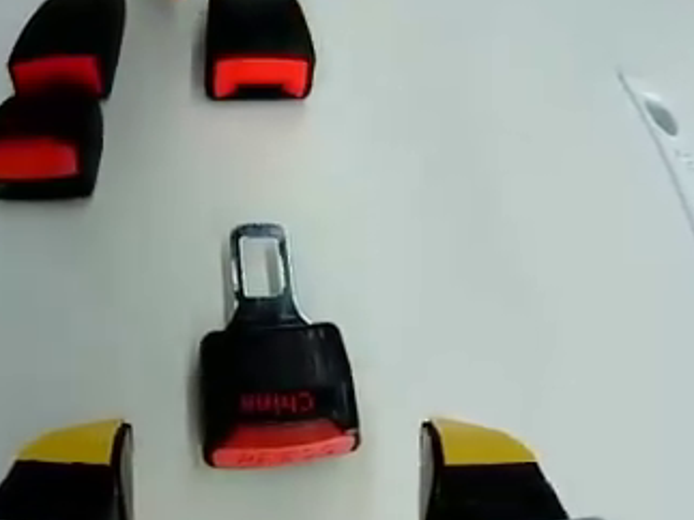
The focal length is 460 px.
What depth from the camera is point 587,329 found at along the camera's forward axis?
0.201 m

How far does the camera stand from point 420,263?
19.1 cm

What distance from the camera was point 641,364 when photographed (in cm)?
20.3

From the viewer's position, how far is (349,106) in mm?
217

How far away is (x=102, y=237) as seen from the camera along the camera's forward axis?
6.27 inches

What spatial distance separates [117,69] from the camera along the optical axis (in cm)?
19.3

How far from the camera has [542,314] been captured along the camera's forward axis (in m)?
0.197

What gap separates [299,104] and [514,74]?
0.152m

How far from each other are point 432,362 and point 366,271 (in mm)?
45

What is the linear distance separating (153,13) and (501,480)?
10.49 inches

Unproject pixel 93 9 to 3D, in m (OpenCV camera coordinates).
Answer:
(-0.118, -0.122, 0.172)

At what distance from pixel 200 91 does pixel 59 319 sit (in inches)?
4.89

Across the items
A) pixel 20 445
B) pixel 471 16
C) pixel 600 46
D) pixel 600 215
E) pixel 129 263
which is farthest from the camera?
pixel 600 46

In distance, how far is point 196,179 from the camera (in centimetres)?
18.0

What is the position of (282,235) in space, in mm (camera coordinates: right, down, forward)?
(-25, -10, 176)

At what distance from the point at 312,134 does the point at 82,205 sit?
4.20 inches

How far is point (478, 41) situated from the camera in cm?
27.1

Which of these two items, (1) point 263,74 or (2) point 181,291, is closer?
(2) point 181,291

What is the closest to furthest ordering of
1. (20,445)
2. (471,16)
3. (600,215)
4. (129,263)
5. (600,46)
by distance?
(20,445)
(129,263)
(600,215)
(471,16)
(600,46)

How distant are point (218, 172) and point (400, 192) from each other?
3.17 inches

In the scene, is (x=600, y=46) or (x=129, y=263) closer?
(x=129, y=263)

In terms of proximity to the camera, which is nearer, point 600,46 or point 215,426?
point 215,426

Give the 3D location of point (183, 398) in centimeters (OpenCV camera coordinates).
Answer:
(-5.4, 4.9, 14.5)
